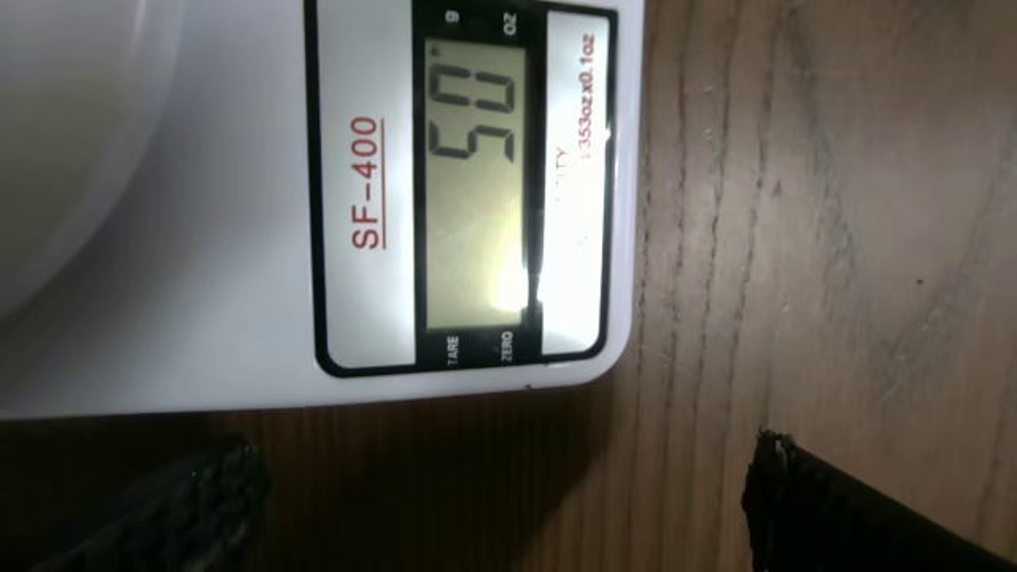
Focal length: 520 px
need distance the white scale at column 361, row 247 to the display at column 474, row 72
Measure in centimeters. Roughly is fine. 4 cm
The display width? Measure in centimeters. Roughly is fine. 2 cm
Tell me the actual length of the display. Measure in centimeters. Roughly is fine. 5 cm
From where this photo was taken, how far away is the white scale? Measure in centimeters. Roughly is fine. 9 cm
